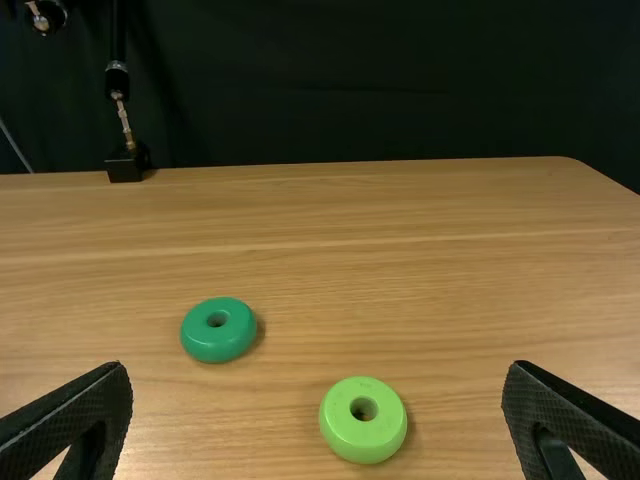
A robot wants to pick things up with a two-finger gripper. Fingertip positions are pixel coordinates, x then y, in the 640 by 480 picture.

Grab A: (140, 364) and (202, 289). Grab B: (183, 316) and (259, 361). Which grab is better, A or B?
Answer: B

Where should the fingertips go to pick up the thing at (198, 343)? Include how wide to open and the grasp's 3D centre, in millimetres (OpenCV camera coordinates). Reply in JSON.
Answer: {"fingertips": [[167, 349], [269, 323]], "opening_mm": 79, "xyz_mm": [-74, 74, 306]}

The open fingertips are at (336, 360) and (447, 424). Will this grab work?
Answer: No

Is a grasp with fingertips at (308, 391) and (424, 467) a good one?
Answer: Yes

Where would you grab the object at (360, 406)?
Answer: [[303, 416], [423, 436]]

